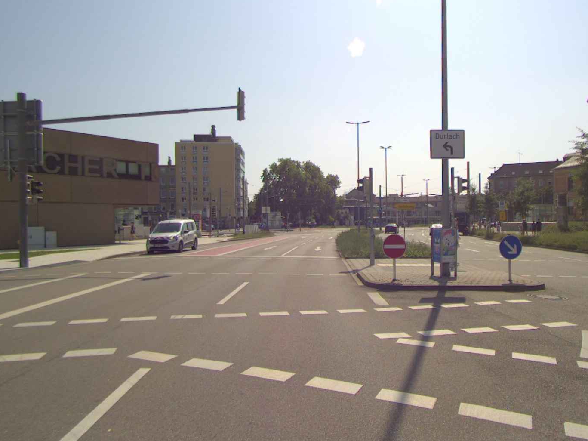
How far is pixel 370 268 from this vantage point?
12.4 metres

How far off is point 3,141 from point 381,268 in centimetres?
1488

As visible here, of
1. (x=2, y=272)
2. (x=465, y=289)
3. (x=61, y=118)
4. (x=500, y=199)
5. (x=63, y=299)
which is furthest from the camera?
(x=500, y=199)

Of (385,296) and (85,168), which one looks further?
(85,168)

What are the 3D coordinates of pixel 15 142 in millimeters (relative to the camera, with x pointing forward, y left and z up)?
(16293, 10131, 2734)

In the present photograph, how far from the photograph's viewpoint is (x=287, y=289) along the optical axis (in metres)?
9.16

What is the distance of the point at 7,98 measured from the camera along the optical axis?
1689cm

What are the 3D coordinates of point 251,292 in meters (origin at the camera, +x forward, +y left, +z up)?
(8.84, 0.85, -1.44)

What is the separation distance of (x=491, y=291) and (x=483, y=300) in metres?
1.12

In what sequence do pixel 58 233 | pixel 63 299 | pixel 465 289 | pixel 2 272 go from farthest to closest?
pixel 58 233 → pixel 2 272 → pixel 465 289 → pixel 63 299

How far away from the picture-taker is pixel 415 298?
26.7 feet

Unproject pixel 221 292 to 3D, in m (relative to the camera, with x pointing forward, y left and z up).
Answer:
(8.80, 1.47, -1.43)

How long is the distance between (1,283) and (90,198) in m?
22.2

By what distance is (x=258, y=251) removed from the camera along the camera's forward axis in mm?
20310

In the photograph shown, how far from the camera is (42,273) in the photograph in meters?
12.1

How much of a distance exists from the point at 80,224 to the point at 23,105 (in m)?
15.2

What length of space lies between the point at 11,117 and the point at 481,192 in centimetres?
4353

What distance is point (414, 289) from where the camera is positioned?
9385 mm

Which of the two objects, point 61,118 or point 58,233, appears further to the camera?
point 58,233

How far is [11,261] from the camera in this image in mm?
16414

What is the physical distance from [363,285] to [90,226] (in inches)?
1033

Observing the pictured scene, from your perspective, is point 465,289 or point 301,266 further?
point 301,266

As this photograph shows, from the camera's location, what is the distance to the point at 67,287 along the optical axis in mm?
9392
